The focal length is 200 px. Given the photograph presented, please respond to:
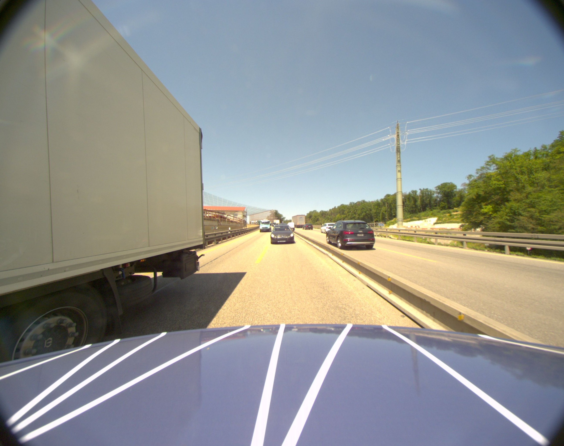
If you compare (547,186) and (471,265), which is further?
(547,186)

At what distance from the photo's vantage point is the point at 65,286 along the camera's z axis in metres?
1.82

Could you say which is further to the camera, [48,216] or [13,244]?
[48,216]

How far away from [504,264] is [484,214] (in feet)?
220

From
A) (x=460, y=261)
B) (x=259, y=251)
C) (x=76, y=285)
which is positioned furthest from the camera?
(x=259, y=251)

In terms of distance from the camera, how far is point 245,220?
7596 cm

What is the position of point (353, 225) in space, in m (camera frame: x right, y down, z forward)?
(3.40, 0.03, 9.62)

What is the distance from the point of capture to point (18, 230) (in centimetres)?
151

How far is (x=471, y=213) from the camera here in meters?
61.2

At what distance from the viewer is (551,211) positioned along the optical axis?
35.7 m

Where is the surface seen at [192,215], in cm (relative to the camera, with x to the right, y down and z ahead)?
(-202, -22, 441)

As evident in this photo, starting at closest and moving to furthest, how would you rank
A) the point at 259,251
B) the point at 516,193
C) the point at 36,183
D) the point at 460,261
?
the point at 36,183, the point at 460,261, the point at 259,251, the point at 516,193

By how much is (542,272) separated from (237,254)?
1163 cm

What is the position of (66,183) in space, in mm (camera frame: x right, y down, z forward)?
(-2031, -388, 1852)

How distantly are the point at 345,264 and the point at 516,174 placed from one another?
61949mm

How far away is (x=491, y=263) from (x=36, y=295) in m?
11.2

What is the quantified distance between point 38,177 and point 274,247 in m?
12.2

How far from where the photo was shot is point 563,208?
30869mm

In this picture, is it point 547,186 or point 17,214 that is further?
point 547,186

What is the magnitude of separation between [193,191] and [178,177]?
629mm

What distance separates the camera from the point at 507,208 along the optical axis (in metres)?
39.1

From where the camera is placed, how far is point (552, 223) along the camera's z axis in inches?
1195

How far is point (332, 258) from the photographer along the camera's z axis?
26.2ft
